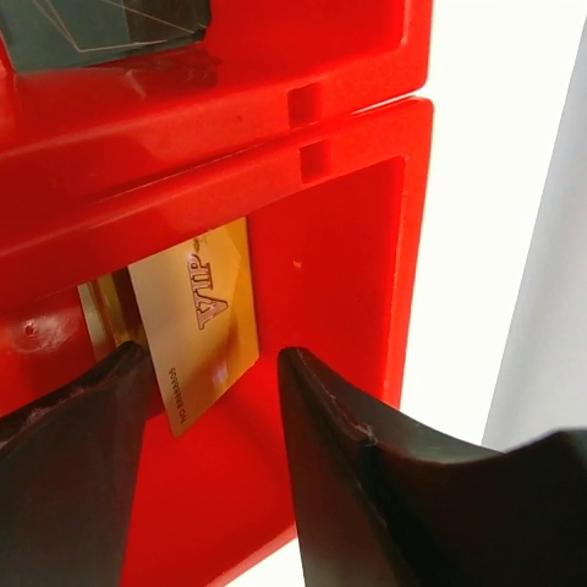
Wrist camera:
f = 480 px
Q1. If the gripper moves 4 cm in the direction it points, is it still short of the gold card at <193, 286>, or not? (yes/no)
A1. no

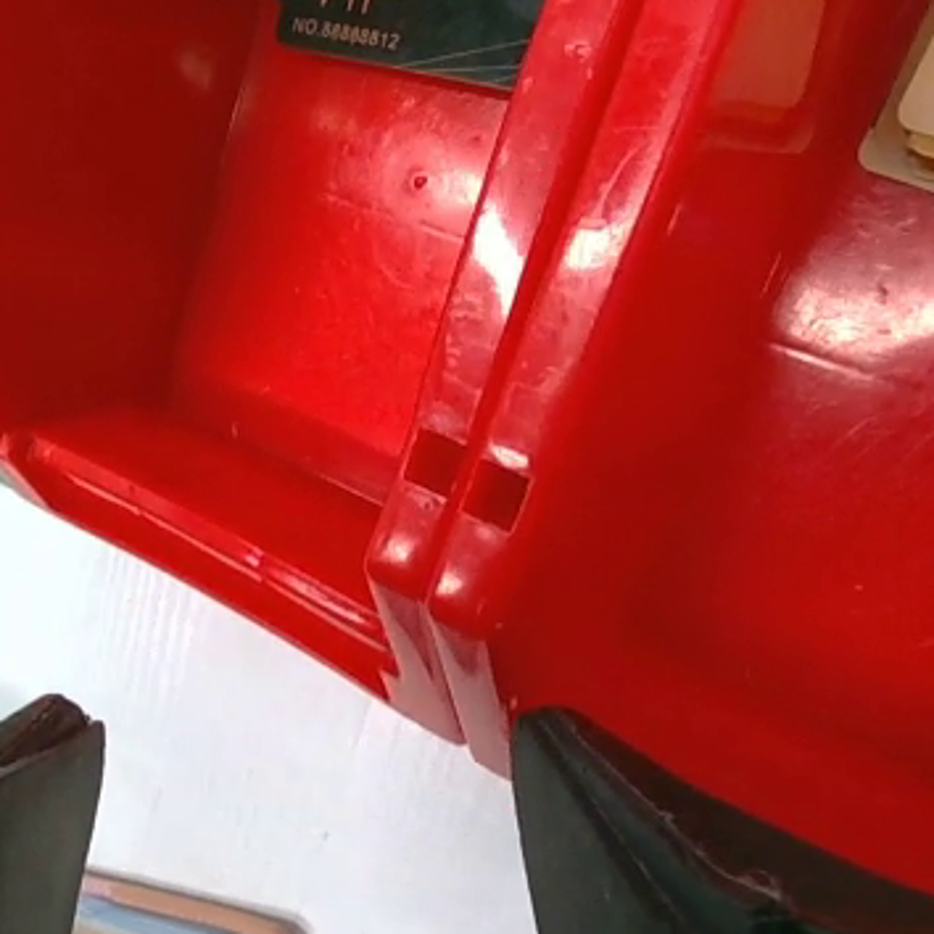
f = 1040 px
Q2. If the gripper moves 5.4 cm in the direction it points, is it still short of the black VIP card at <452, 19>, or not? (yes/no)
A2. yes

